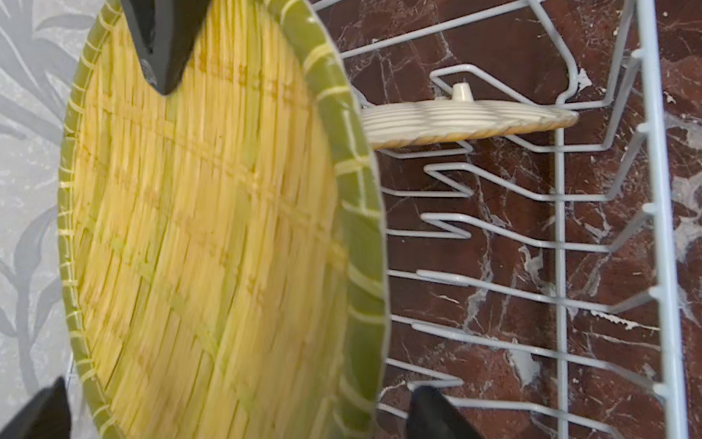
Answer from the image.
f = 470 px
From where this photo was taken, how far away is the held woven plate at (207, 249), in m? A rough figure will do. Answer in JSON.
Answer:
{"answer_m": 0.16}
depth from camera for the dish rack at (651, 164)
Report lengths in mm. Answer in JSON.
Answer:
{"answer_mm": 181}
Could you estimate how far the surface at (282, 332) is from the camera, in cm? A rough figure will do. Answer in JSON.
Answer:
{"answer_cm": 13}
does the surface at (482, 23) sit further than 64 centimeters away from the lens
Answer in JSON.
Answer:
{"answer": false}
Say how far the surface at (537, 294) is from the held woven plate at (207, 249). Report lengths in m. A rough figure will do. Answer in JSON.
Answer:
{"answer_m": 0.20}
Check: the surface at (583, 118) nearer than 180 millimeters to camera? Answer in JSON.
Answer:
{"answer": false}
